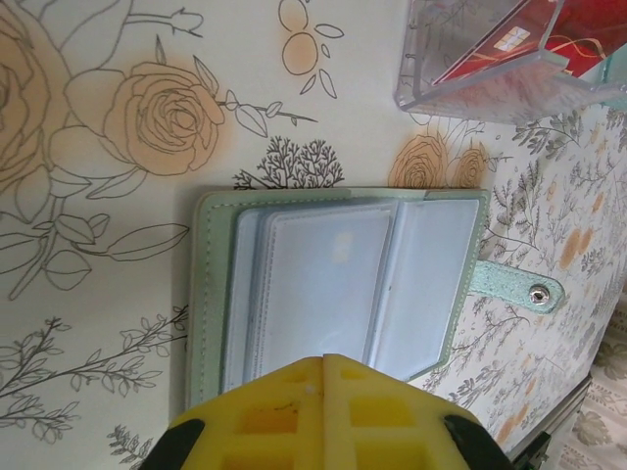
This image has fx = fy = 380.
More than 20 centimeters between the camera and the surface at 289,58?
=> No
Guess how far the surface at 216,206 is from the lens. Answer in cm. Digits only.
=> 10.0
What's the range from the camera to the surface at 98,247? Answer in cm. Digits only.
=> 9.0
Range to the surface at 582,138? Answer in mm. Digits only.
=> 275
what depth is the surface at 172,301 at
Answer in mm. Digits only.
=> 107
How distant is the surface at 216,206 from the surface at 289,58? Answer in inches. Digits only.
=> 1.8
